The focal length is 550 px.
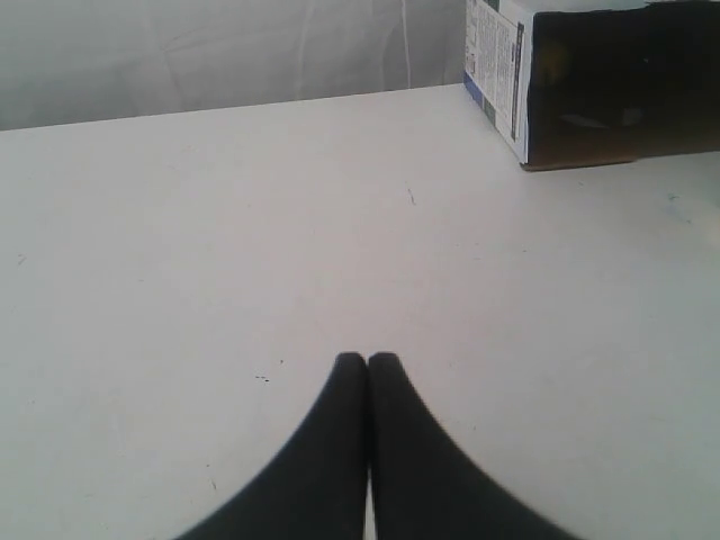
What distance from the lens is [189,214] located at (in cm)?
48.5

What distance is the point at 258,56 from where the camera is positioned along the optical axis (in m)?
0.704

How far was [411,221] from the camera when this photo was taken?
45.3 centimetres

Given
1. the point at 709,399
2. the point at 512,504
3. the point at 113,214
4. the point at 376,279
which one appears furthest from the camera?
the point at 113,214

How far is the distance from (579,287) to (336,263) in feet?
0.555

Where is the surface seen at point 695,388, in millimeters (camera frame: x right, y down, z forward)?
(180, 77, 298)

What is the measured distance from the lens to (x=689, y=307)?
0.350 m

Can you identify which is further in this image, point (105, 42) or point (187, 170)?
point (105, 42)

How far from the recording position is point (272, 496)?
0.068 m

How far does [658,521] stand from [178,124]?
59.8cm

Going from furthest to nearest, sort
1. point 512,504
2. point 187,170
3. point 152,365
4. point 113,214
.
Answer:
point 187,170, point 113,214, point 152,365, point 512,504

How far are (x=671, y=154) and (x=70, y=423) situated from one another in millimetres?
529

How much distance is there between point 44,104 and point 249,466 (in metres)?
0.621

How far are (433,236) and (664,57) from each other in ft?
0.828

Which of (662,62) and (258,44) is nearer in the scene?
(662,62)

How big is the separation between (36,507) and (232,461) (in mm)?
92

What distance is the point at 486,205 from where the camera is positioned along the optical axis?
46.5 centimetres

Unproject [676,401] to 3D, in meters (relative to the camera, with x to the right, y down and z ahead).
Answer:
(0.167, 0.082, 0.293)

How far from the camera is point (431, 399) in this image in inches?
11.87

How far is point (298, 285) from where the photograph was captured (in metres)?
0.393

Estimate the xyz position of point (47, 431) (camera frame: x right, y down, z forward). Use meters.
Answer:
(-0.167, 0.101, 0.302)

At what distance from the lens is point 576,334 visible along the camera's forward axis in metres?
0.336
